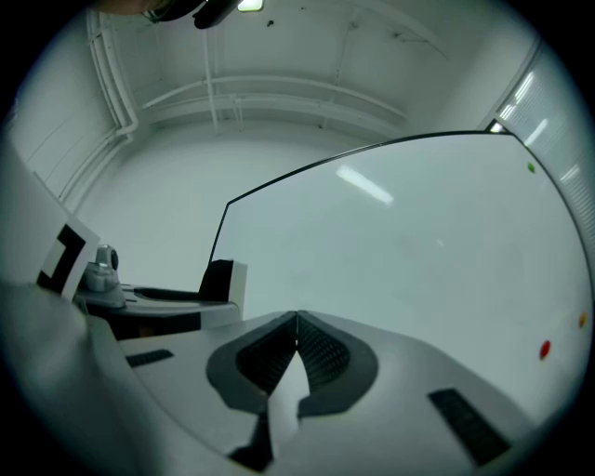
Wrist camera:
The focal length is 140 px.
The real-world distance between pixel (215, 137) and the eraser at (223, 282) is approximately 201.4 cm.
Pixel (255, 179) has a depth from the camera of 120.5 cm.
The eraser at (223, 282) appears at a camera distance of 13.2 cm.
